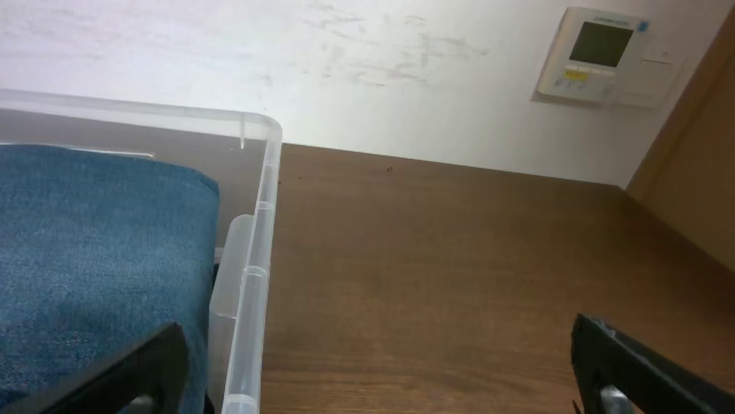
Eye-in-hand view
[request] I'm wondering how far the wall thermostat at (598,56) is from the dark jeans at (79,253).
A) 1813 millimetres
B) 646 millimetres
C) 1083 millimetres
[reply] B
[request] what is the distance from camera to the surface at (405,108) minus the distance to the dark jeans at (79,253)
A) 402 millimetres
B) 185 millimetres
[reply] A
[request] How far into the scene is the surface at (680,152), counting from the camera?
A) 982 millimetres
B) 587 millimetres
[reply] B
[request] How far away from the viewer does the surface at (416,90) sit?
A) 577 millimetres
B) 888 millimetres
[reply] A
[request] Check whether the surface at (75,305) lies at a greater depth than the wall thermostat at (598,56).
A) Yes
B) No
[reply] B
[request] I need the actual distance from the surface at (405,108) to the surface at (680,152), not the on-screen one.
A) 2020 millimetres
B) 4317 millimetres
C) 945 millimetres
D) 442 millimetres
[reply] D
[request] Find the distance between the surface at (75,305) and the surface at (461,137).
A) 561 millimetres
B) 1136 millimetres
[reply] A
